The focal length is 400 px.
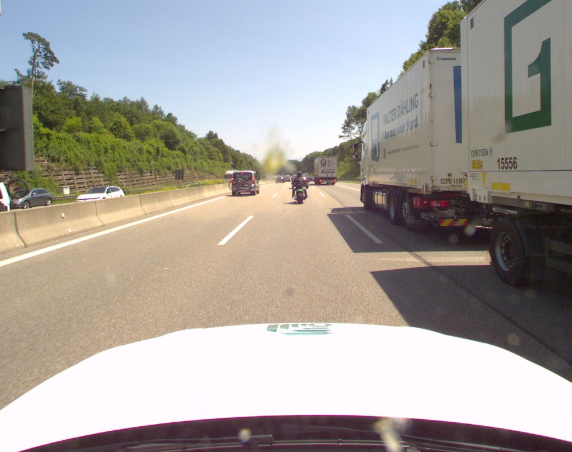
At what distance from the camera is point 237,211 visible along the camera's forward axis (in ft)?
55.0

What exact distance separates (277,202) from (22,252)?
14.3m

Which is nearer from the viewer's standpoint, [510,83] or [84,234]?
[510,83]

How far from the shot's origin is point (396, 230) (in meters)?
10.5

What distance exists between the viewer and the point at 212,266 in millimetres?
6850

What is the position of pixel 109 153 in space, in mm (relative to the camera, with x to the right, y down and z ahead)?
(-28044, -11615, 63659)

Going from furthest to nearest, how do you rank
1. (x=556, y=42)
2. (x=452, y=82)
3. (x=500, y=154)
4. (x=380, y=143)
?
(x=380, y=143), (x=452, y=82), (x=500, y=154), (x=556, y=42)

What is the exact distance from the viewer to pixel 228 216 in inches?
592

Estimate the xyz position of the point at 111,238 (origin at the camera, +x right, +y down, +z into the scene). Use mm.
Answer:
(-4329, 254, 10192)

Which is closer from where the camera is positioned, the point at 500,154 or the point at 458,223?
the point at 500,154

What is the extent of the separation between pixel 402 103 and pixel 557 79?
20.0 feet

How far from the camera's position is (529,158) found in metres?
4.60

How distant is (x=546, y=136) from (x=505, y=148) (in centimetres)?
82

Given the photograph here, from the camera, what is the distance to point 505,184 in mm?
5204

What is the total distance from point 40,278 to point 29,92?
5553 millimetres

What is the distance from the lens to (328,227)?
1131cm

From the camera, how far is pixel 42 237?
955 cm

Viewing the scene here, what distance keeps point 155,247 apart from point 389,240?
5.09 metres

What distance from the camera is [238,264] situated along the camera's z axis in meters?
6.91

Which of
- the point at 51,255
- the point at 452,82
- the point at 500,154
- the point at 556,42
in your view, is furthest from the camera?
the point at 51,255

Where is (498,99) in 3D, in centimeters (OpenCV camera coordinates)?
(290, -170, 524)

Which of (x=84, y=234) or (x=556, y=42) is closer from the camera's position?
(x=556, y=42)

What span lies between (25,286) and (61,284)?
1.58 feet
